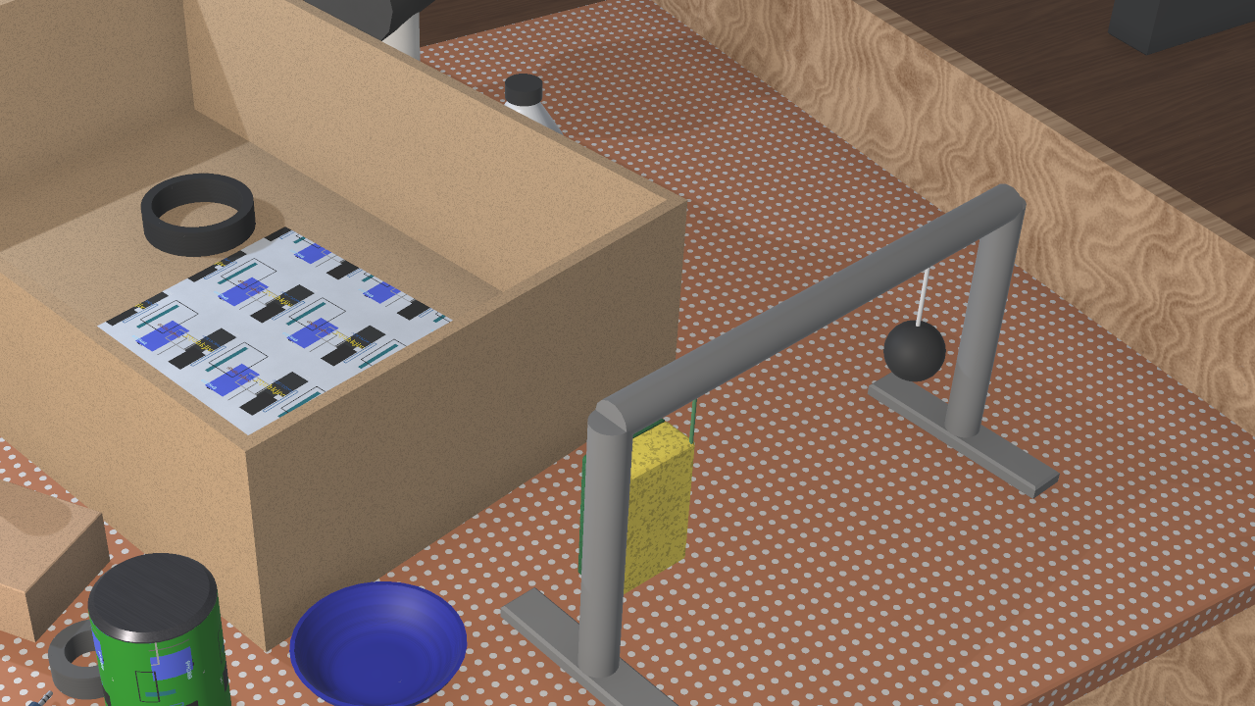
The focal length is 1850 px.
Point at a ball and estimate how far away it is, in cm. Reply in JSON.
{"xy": [914, 351], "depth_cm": 126.3}
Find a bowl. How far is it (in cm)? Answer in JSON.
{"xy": [377, 645], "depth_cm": 120.2}
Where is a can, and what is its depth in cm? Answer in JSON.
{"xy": [159, 633], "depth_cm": 105.9}
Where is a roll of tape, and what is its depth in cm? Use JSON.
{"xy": [198, 235], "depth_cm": 153.3}
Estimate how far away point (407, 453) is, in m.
1.218
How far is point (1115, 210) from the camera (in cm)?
147.5
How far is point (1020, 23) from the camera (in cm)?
330.1
